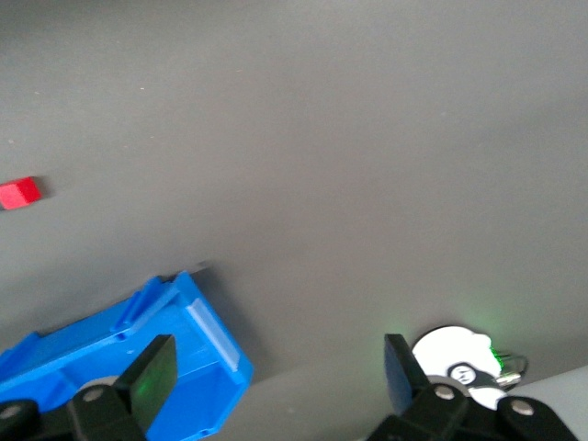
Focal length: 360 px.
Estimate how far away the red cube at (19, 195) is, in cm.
54.7
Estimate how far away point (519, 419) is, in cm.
9.0
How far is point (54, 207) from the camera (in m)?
0.576
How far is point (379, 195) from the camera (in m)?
0.609
